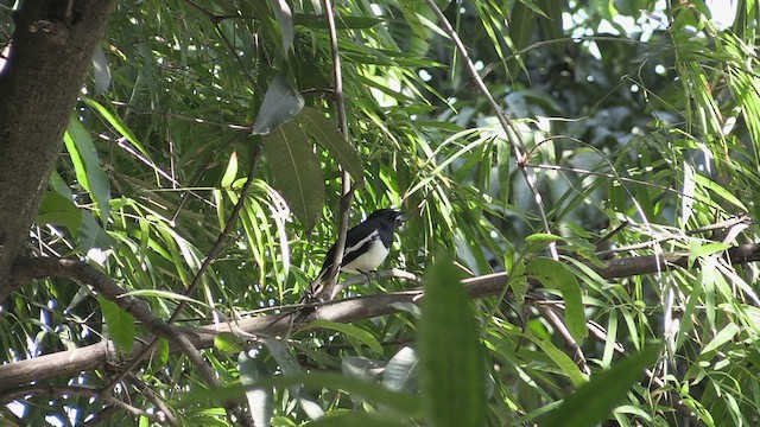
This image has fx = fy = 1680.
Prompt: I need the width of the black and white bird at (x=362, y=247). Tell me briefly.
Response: Roughly 0.07 m.

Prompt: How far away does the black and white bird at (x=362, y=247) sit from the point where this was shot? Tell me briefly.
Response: I'd estimate 2.39 m.

